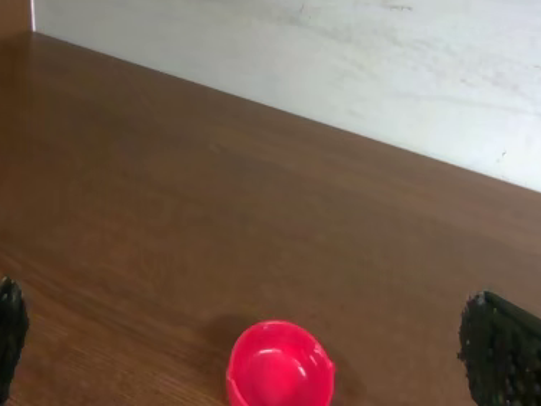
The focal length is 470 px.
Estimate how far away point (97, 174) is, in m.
0.428
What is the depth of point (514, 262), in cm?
43.8
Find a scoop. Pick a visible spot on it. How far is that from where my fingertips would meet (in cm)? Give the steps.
Where the fingertips would meet: pixel (248, 313), depth: about 9.5 cm
Scoop: pixel (281, 367), depth: about 27.8 cm
Ahead = object depth - fingertip depth = 27.8 - 9.5 = 18.3 cm
Right of the fingertips: about 1.8 cm
Down from the fingertips: about 9.8 cm
Straight-line distance = sqrt(ahead^2 + right^2 + down^2) = sqrt(18.3^2 + 1.8^2 + 9.8^2) = 20.8 cm
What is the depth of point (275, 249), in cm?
38.9
